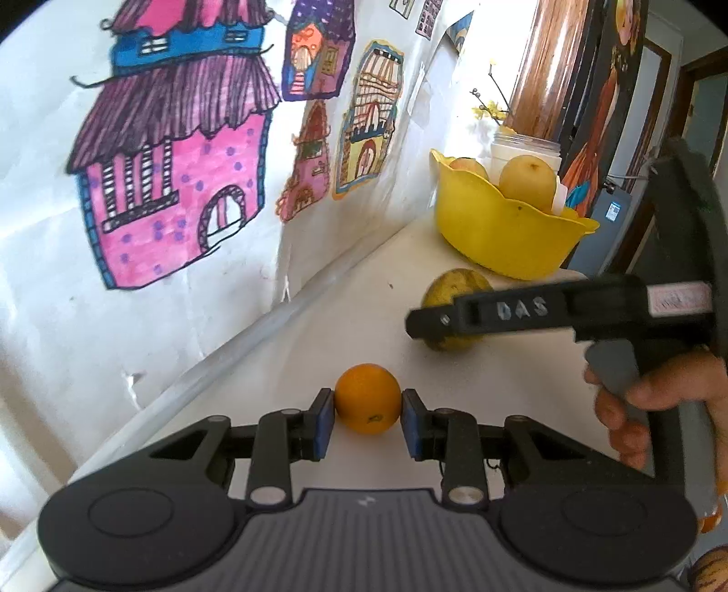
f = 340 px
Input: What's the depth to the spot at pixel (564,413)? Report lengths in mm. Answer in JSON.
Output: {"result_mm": 209}
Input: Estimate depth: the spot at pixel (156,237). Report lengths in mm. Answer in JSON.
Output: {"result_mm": 89}
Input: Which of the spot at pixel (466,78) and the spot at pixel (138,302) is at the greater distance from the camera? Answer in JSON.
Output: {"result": "spot at pixel (466,78)"}
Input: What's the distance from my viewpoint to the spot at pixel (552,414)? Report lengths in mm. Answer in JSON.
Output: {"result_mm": 206}
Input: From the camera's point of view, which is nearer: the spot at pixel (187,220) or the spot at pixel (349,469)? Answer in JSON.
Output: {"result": "spot at pixel (187,220)"}
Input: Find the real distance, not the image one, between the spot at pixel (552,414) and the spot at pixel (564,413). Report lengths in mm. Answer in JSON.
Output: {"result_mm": 14}
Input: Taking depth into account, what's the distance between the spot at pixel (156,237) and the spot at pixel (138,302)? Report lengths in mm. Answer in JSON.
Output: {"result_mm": 21}
